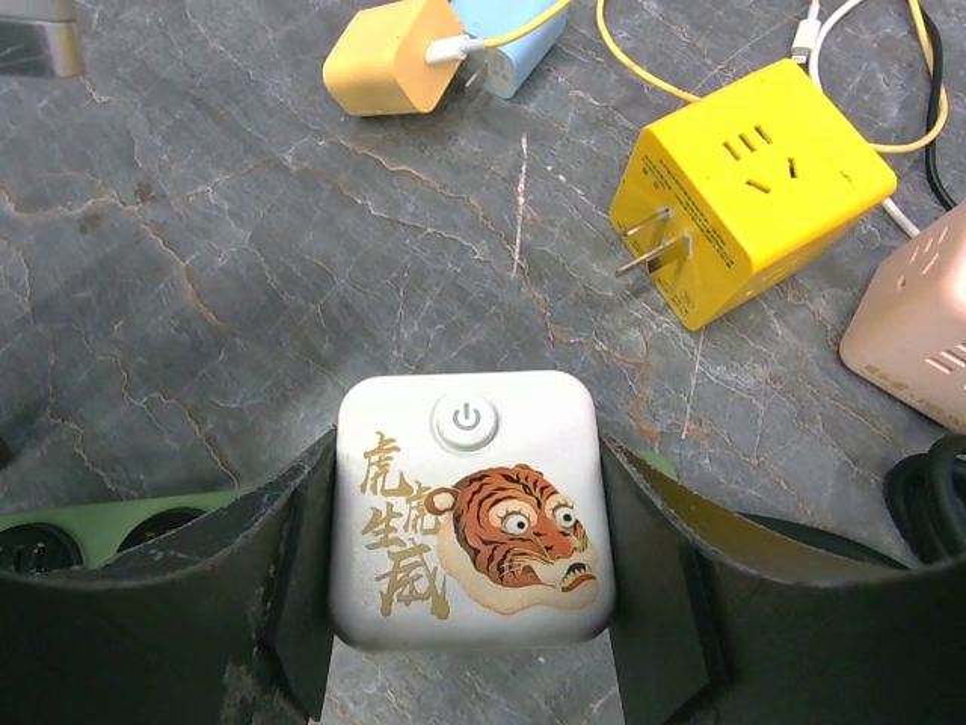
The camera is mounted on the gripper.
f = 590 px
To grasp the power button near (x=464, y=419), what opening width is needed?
13 mm

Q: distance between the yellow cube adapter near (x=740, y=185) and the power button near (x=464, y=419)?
120 mm

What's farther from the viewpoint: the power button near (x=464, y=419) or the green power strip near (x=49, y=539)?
the green power strip

